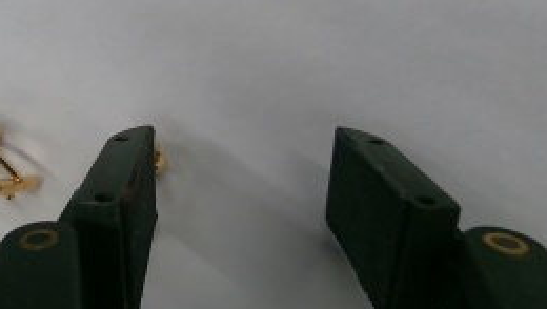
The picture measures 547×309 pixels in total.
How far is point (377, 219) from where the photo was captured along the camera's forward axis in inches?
3.13

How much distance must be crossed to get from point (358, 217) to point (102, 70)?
79 millimetres

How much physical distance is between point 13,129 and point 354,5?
99mm

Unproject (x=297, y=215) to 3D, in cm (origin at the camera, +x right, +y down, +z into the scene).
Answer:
(0.6, 1.5, 11.7)

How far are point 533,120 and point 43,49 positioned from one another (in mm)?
130

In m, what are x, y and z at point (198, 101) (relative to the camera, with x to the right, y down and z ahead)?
(-0.020, -0.014, 0.120)

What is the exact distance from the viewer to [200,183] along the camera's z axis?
4.59 inches

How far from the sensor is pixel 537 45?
12.8 centimetres

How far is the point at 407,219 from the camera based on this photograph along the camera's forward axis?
0.072 meters

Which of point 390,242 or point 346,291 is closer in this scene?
point 390,242

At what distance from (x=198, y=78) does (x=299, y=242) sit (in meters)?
0.050

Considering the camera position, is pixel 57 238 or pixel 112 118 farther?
pixel 112 118

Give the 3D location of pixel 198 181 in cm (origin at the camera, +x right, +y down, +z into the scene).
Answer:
(-1.9, 0.7, 11.7)

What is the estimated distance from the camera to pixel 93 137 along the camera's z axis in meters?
0.117

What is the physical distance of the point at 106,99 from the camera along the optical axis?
11.9 centimetres

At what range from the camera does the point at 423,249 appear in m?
0.073

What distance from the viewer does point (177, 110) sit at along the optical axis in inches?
4.70

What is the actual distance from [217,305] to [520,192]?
3.10 inches

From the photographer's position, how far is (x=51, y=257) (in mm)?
59

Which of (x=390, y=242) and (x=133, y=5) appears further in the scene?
(x=133, y=5)
